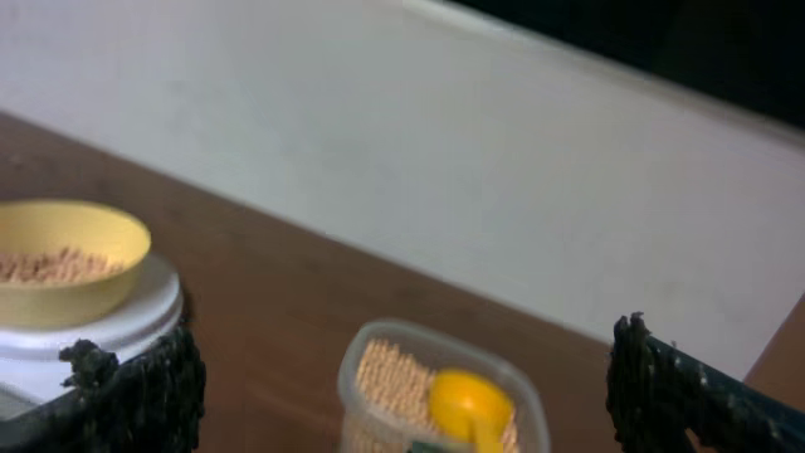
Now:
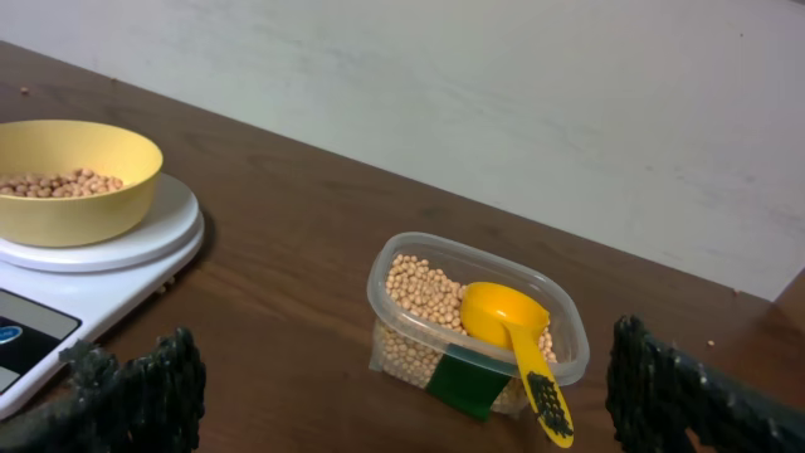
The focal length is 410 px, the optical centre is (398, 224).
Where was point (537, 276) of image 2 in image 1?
[502, 367]
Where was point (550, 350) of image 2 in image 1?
[513, 445]
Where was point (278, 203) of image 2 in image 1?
[256, 283]
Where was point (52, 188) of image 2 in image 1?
[36, 268]
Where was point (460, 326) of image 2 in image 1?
[426, 419]
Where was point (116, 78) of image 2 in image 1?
[109, 152]
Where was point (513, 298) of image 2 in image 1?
[478, 390]
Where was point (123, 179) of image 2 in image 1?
[108, 256]
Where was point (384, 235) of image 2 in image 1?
[356, 317]
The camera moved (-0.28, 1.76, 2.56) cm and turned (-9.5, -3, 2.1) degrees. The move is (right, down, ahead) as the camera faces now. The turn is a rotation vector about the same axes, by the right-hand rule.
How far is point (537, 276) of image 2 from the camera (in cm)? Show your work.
In image 1: (502, 367)
Lens distortion: small
With the camera's turn undone = (502, 367) rotated by (9.5, 3, -2.1) degrees = (524, 292)
Shift in y = 292 − 276 = 16 px
Pixels from centre = 292 − 224 = 68 px
Depth = (focal length × move down − pixels from centre × move ahead) ÷ shift = (410 × 1.76 − 68 × 2.56) ÷ 16 = (721.6 − 174.08) ÷ 16 = 547.52 ÷ 16 = 34.2 cm
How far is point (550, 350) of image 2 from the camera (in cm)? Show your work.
In image 1: (513, 445)
Lens distortion: small
With the camera's turn undone = (513, 445) rotated by (9.5, 3, -2.1) degrees = (534, 362)
Shift in x = 534 − 550 = -16 px
Pixels from centre = 534 − 398 = 136 px
Depth = (focal length × move right − pixels from centre × move ahead) ÷ shift = (410 × (-0.28) − 136 × 2.56) ÷ (-16) = (-114.8 − 348.16) ÷ (-16) = -462.96 ÷ (-16) = 28.9 cm
